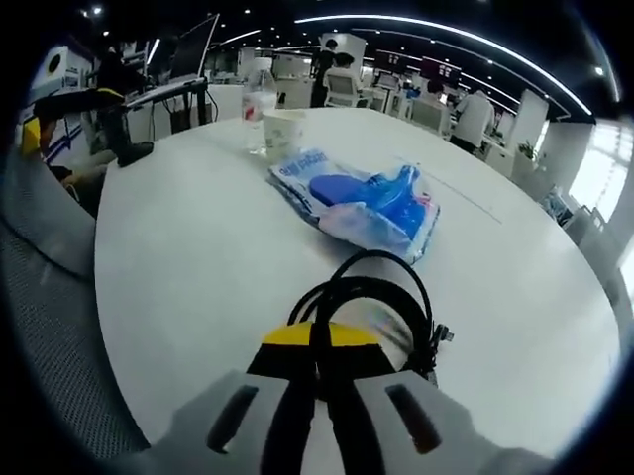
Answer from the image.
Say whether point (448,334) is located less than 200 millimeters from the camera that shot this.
Yes.

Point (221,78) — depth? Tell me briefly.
About 4342 millimeters.

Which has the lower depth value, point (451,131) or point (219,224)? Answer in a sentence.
Point (219,224) is nearer the lens.

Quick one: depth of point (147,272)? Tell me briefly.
Estimated at 150 millimeters.

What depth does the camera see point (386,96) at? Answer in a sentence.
It's 3024 millimeters away.

